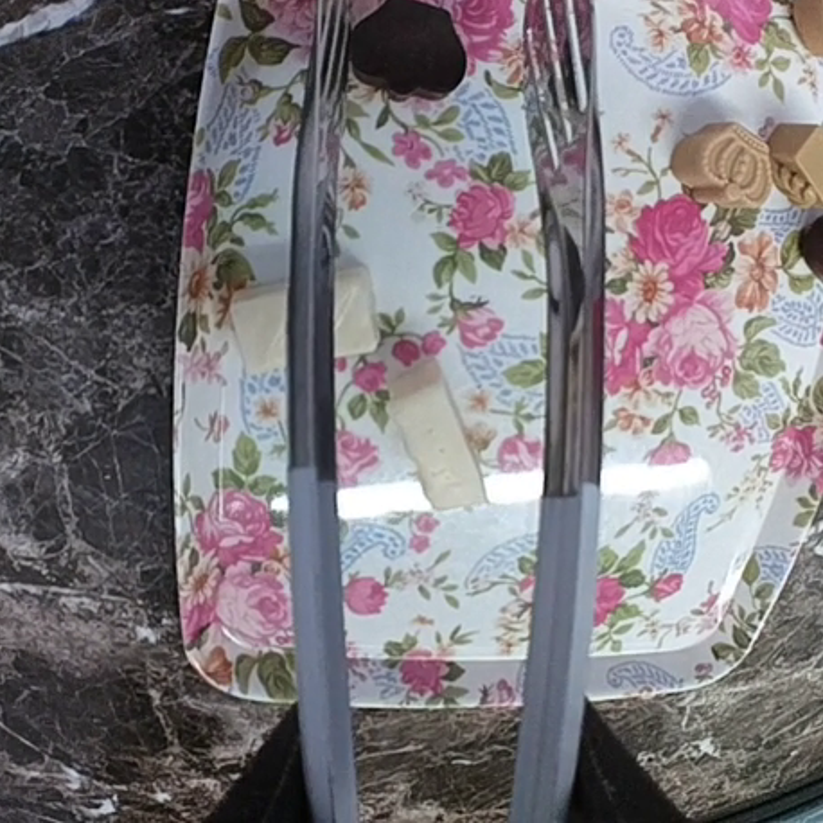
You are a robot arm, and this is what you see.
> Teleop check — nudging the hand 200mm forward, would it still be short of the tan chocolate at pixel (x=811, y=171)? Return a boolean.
False
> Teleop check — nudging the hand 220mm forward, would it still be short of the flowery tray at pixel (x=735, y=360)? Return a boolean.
False
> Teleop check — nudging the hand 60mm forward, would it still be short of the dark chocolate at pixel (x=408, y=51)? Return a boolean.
True
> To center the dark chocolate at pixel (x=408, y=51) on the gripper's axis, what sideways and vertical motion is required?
Left: 7mm, up: 107mm
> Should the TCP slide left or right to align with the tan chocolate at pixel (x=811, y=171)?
right
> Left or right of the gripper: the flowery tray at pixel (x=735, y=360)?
right
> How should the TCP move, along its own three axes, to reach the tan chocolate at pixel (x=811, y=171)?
Right: 106mm, up: 86mm, forward: 95mm
